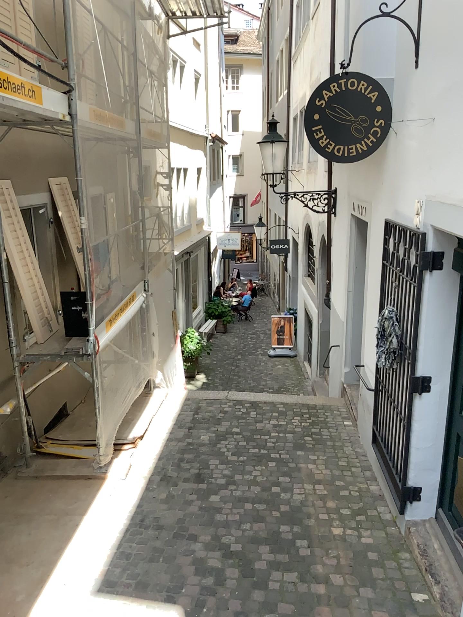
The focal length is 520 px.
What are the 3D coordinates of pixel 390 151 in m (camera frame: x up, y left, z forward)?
(1.25, -1.28, 4.16)

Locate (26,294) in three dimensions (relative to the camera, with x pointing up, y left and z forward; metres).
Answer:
(0.12, 1.91, 4.78)

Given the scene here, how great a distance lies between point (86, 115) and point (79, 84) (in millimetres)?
269

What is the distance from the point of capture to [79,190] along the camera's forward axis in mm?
4562

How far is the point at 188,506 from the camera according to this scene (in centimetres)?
423

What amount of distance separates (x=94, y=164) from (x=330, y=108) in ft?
7.01

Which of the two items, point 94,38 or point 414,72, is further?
point 94,38

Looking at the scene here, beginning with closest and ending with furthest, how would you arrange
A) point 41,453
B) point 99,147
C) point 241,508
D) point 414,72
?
point 414,72 < point 241,508 < point 99,147 < point 41,453

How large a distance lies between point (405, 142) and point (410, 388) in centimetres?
181

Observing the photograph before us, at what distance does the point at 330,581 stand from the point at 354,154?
2.85 metres

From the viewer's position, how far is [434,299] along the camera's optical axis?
3320 mm

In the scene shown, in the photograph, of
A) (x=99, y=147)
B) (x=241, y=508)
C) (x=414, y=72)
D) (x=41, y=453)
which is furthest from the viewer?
(x=41, y=453)

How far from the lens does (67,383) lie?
16.0 ft

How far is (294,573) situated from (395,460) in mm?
1220

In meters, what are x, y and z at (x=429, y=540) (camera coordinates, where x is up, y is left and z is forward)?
(-1.62, -1.36, 3.57)

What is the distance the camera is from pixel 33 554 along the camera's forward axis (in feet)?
11.5

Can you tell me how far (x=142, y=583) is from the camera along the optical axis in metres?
3.25

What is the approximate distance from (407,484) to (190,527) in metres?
1.65

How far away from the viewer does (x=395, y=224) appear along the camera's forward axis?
161 inches

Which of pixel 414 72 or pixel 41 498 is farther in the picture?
pixel 41 498

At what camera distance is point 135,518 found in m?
4.02

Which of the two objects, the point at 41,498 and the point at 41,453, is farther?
the point at 41,453

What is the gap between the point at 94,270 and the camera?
4.73m
